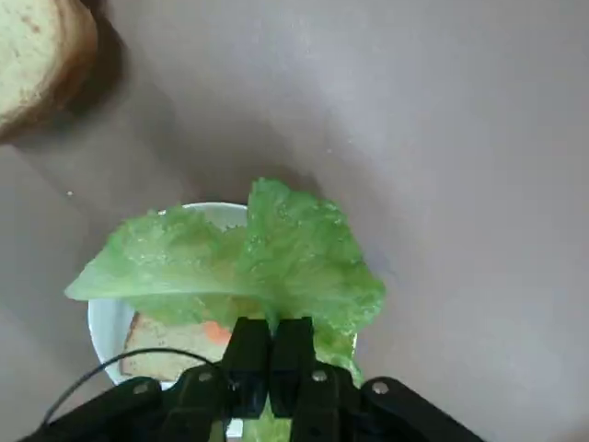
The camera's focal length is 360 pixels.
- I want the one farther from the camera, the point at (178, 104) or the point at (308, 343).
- the point at (178, 104)
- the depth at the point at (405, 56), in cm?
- 21.2 centimetres
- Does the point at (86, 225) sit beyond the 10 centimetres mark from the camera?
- yes
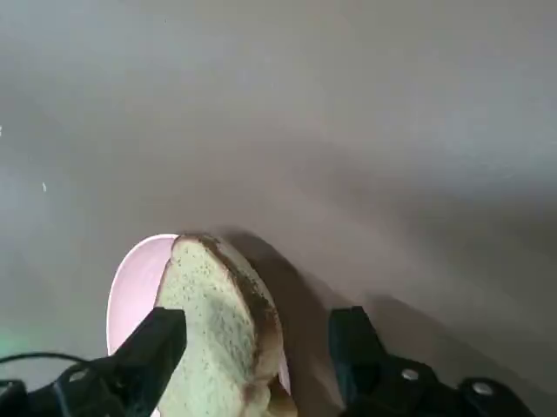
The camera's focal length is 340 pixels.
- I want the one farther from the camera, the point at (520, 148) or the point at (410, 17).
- the point at (410, 17)
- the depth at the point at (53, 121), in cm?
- 41.6 centimetres
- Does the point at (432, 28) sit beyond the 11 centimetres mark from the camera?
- yes
